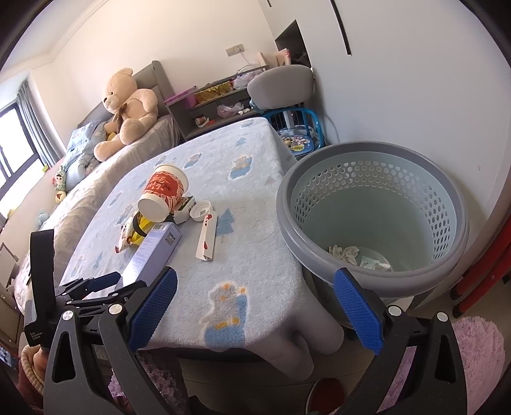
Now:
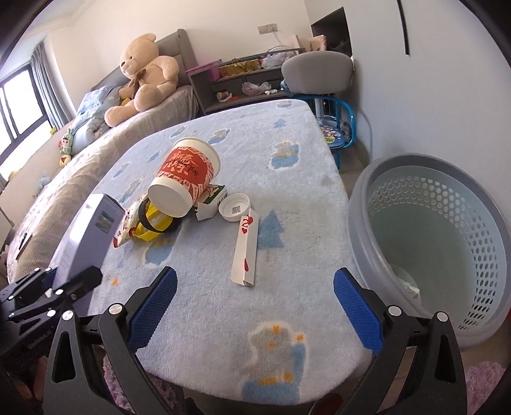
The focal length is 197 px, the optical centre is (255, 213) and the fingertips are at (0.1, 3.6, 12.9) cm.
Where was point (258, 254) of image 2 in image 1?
[216, 239]
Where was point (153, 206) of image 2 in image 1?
[145, 219]
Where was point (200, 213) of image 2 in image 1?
[176, 218]
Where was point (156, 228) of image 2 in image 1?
[147, 233]
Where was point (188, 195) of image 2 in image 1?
[165, 204]
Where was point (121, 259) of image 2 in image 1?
[122, 263]
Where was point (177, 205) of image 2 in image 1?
[157, 212]
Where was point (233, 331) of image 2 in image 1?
[198, 293]
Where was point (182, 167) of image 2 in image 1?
[159, 185]
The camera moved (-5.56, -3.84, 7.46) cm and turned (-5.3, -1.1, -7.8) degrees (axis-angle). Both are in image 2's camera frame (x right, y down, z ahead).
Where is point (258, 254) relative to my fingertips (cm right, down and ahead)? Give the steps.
Same point in image 1: (216, 239)
Lens distortion: small
Corrected for the turn = (216, 239) rotated by (5.3, 1.1, 7.8) degrees = (218, 215)
Parallax in x = 218 - 258 = -40 px
Pixels from centre = 218 - 255 = -37 px
Depth = (focal length * move right - pixels from centre * move ahead) / parallax = (197 * (-5.56) - (-37) * 7.46) / (-40) = (-1095.32 - (-276.02)) / (-40) = -819.3 / (-40) = 20.5 cm
Right of the camera = (x - centre x) * depth / focal length = (258 - 255) * 20.5 / 197 = 0.3 cm
Down from the camera = (y - centre y) * depth / focal length = (254 - 213) * 20.5 / 197 = 4.3 cm
Offset = (right, down, depth) - fingertips = (0.3, 4.3, 20.5) - (0.1, 3.6, 12.9) = (0.2, 0.7, 7.6) cm
Between the fingers? no
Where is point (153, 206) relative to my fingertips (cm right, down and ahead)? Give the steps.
Same point in image 1: (145, 219)
Lens distortion: too large to triangulate
Depth ≈ 22.6 cm
Right of the camera ≈ -13.0 cm
Down from the camera ≈ -1.0 cm
Offset = (right, down, depth) - fingertips = (-13.0, -1.0, 22.6) - (0.1, 3.6, 12.9) = (-13.1, -4.6, 9.7) cm
Between the fingers? no
